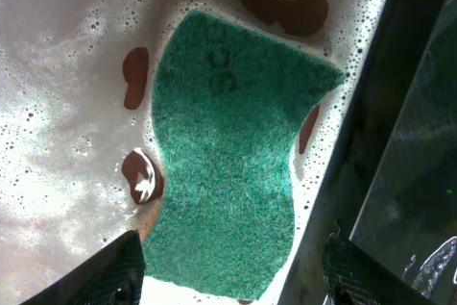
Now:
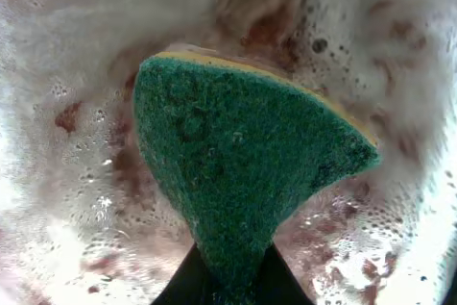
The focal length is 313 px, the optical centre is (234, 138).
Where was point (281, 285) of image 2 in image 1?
on the gripper
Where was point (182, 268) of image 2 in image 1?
on the gripper
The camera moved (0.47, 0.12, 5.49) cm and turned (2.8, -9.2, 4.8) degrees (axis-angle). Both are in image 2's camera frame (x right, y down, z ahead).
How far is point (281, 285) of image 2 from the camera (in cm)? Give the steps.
Same point in image 1: it moves with the camera, so can't triangulate
Depth ≈ 6.2 cm
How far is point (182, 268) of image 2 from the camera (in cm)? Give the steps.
Same point in image 1: it moves with the camera, so can't triangulate
Depth ≈ 6.9 cm
